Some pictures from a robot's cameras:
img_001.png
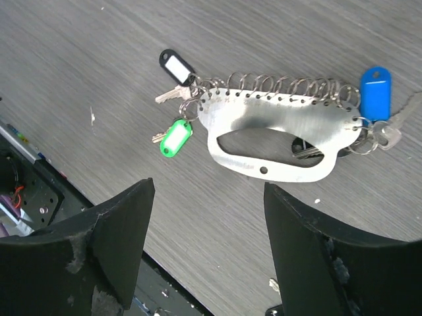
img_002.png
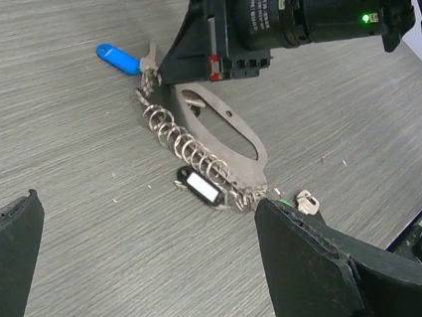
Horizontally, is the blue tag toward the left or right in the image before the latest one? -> right
